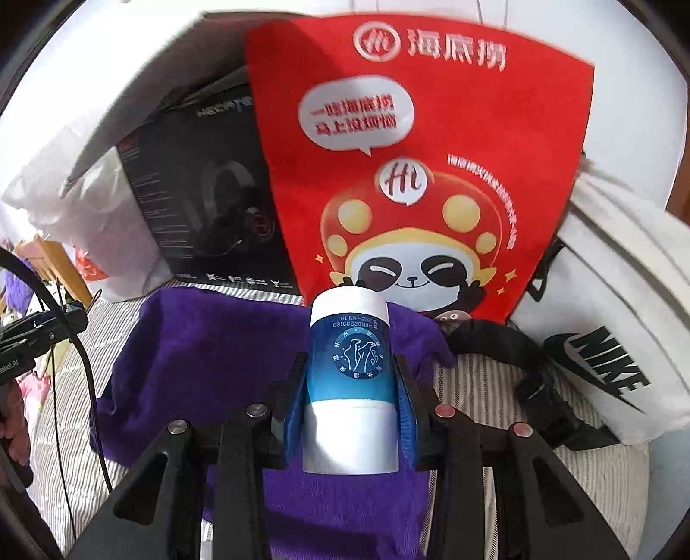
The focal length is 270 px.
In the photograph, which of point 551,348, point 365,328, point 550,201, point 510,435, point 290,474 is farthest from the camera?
point 551,348

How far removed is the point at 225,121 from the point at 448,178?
17.7 cm

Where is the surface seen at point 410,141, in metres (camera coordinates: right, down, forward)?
(0.039, -0.097, 0.147)

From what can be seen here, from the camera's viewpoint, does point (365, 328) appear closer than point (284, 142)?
Yes

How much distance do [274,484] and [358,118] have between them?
0.911 ft

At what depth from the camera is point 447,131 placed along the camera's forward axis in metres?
0.136

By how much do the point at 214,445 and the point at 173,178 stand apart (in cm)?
25.9

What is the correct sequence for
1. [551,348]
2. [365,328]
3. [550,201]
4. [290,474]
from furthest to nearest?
[551,348], [290,474], [550,201], [365,328]

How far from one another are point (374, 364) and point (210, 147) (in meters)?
0.220

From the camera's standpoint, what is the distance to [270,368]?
24.2 centimetres

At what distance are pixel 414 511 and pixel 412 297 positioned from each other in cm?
18.1

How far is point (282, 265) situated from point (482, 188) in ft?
0.680

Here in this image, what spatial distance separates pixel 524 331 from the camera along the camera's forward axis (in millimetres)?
230

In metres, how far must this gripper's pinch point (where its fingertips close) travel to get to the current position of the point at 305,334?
0.131

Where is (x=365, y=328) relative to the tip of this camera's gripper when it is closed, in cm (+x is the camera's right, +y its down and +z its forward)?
(0.4, -2.3, -3.1)

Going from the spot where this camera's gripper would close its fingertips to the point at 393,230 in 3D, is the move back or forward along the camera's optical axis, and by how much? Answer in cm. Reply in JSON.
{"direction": "forward", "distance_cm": 6.6}

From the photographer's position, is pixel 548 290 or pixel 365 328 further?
pixel 548 290

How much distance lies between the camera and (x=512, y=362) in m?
0.227

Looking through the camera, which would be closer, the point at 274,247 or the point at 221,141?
the point at 221,141

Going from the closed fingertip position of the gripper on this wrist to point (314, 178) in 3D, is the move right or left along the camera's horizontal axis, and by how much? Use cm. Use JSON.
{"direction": "left", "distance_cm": 2.8}

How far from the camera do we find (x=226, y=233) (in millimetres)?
254

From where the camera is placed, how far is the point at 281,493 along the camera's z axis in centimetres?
16.3

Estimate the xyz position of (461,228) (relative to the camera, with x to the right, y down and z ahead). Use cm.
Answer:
(8.2, -4.8, 18.0)

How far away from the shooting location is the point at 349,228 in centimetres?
20.3

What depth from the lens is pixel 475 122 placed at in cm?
12.6

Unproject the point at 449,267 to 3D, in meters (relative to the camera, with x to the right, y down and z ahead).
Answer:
(0.082, -0.021, 0.208)

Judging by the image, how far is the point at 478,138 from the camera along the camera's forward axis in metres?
0.133
